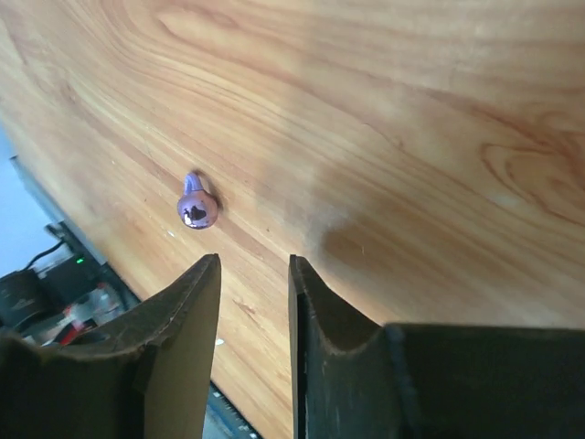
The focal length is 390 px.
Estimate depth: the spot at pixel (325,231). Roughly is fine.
0.14 meters
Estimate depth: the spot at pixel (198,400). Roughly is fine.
0.11 meters
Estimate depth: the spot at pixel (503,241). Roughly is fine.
0.09 meters
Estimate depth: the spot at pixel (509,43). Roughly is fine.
0.07 meters
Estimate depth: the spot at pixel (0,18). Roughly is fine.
0.29 meters
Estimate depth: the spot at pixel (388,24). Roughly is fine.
0.09 meters
